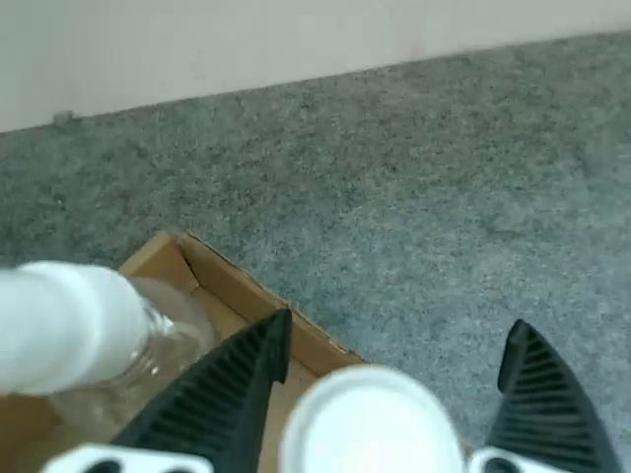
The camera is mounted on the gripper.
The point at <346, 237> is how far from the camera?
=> I'd say 226 mm.
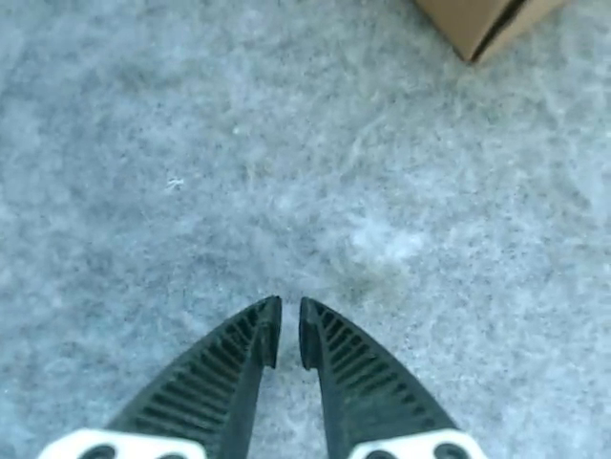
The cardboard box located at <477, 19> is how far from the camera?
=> I'd say 127 mm.
